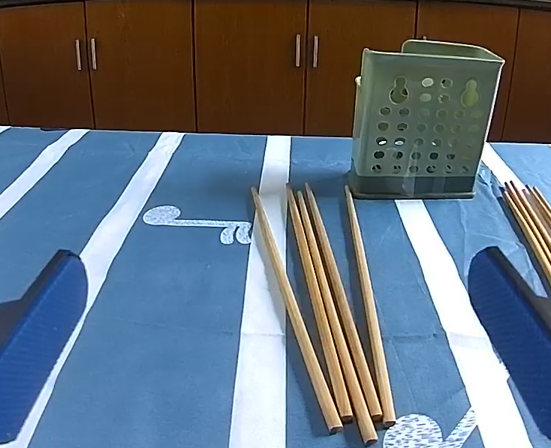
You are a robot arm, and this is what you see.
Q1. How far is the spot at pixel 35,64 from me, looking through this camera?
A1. 54.6 in

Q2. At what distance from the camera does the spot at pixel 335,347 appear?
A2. 10.5 in

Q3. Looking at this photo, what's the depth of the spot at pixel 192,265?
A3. 13.3 in

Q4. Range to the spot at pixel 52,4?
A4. 50.3 in

